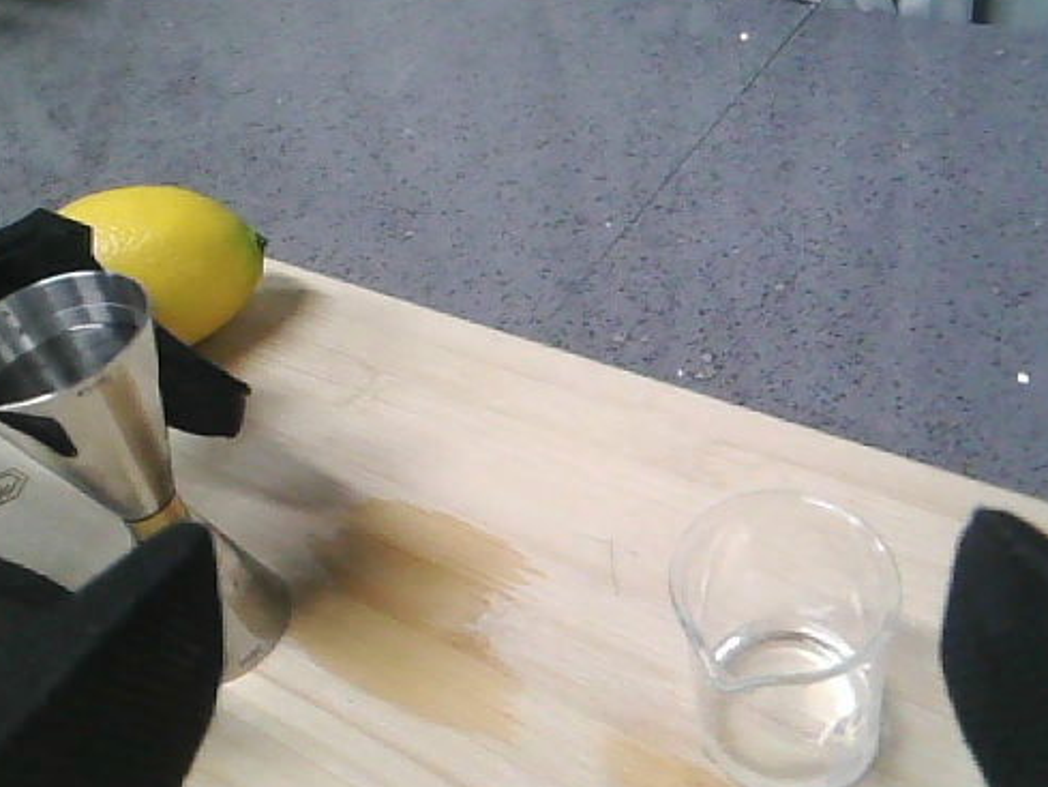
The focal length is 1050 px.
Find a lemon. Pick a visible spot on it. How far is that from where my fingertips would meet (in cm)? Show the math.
Where the fingertips would meet: at (603, 590), depth ≈ 11.7 cm
Lemon: at (168, 236), depth ≈ 37.5 cm
Ahead = object depth - fingertip depth = 37.5 - 11.7 = 25.8 cm
Right of the fingertips ≈ -15.3 cm
Down from the fingertips ≈ -5.6 cm
Distance = √(ahead² + right² + down²) = √(25.8² + (-15.3)² + (-5.6)²) = 30.5 cm
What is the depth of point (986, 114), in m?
0.50
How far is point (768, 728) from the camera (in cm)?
23.0
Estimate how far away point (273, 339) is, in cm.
41.3
